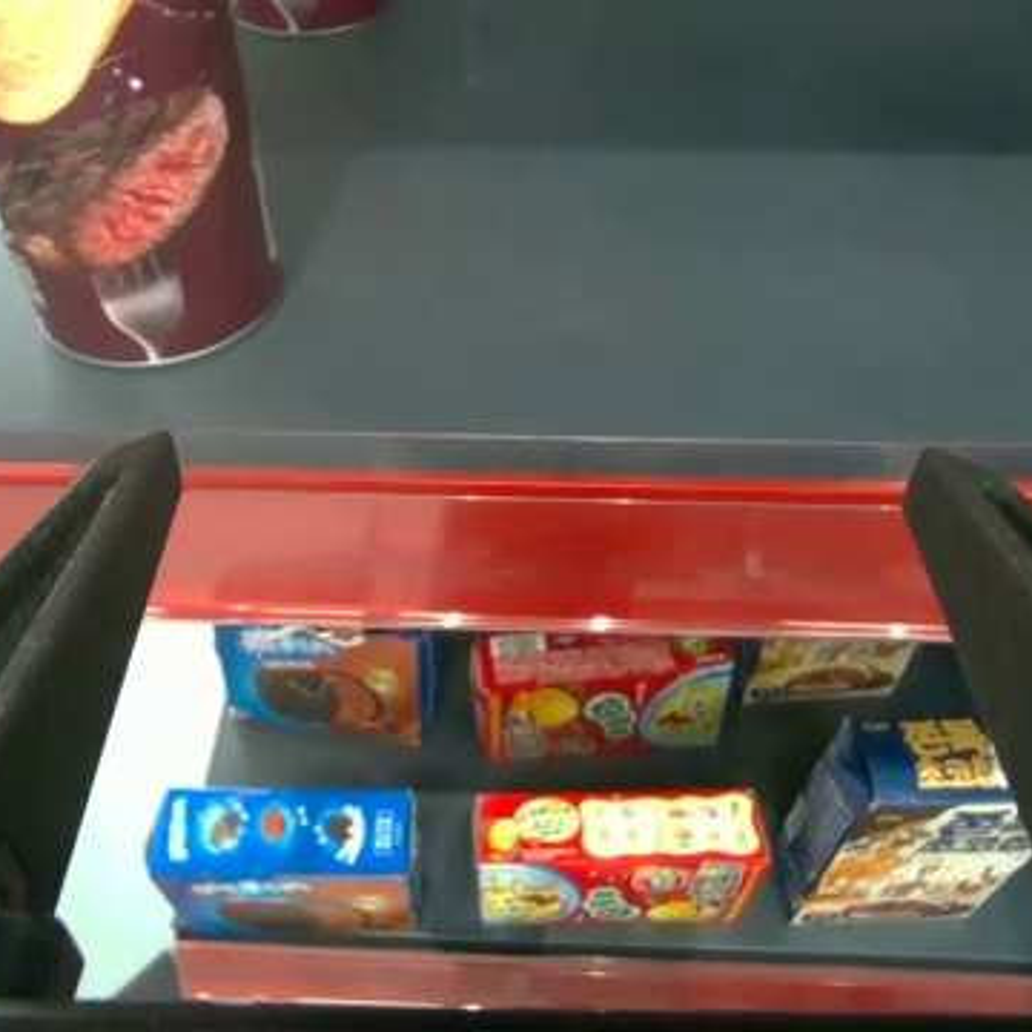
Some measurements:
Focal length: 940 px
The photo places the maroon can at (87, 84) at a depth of 18 cm.
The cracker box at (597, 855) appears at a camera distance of 47 cm.
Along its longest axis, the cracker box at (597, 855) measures 15 cm.
